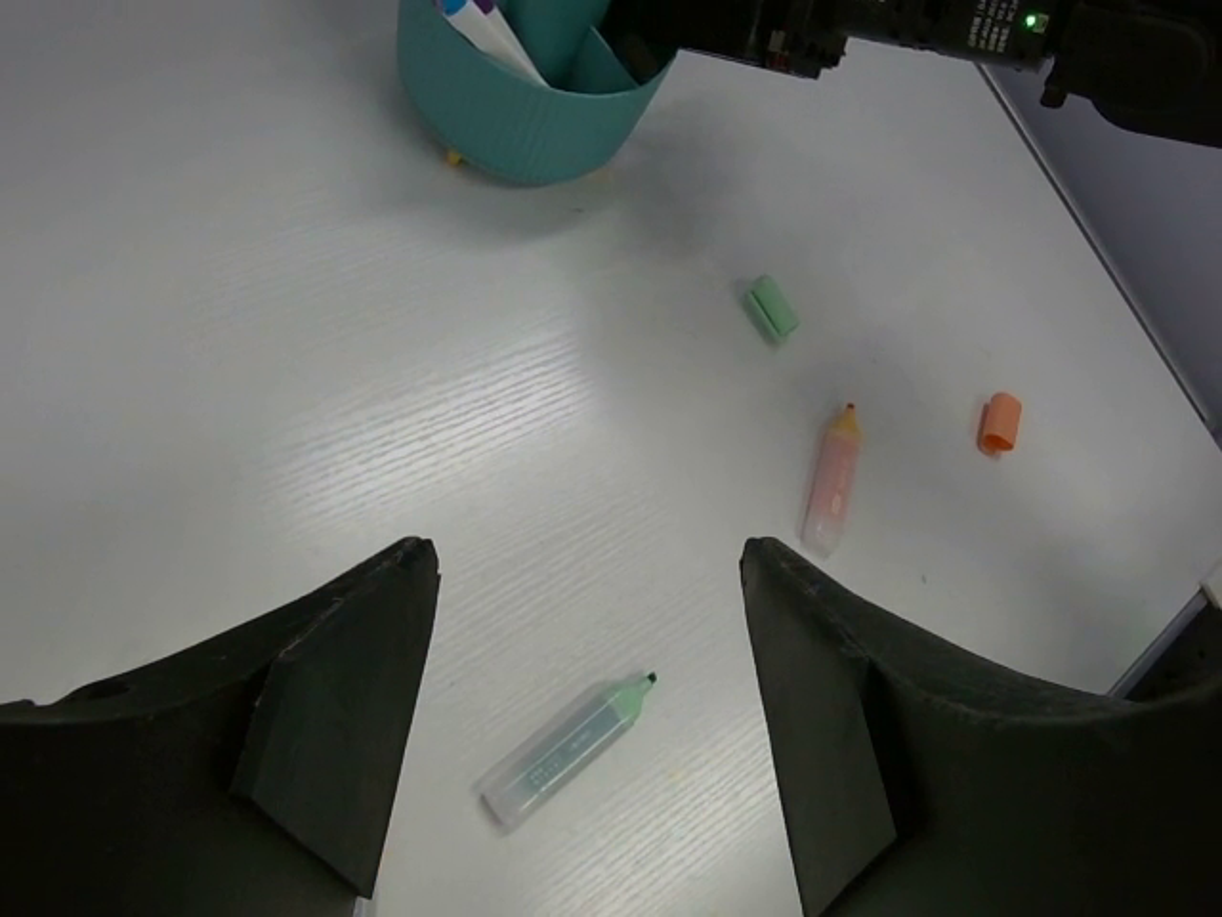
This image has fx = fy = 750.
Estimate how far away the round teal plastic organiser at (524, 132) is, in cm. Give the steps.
Actual size ≈ 13.1 cm
Edges: (409, 92), (653, 92)
Size in pixels = 653 − 409 = 244 px
Depth = focal length × actual size / size in pixels = 750 × 13.1 / 244 = 40.3 cm
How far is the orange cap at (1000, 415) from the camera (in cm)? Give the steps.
Actual size ≈ 4.4 cm
Edges: (995, 453), (1004, 394)
Size in pixels = √((1004 − 995)² + (453 − 394)²) = 60 px
Depth = focal length × actual size / size in pixels = 750 × 4.4 / 60 = 55.0 cm
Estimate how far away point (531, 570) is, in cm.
38.8
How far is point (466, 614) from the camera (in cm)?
36.9
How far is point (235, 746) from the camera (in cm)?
7.4
